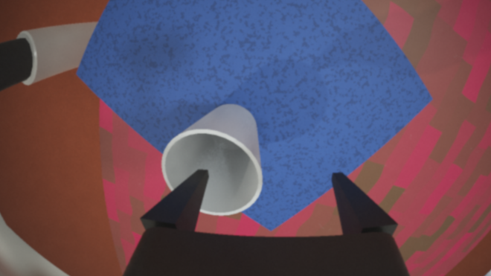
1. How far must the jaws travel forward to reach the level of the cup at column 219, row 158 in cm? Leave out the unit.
9.9
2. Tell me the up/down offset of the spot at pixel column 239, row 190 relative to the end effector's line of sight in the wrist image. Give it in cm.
down: 5.5
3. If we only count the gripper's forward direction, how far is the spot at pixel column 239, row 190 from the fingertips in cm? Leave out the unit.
5.0
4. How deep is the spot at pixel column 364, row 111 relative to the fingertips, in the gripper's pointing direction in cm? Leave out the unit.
12.1
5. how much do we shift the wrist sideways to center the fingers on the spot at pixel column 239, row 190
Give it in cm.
left: 2.8
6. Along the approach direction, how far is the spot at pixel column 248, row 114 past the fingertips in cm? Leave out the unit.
11.1
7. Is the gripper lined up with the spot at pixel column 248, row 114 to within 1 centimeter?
no
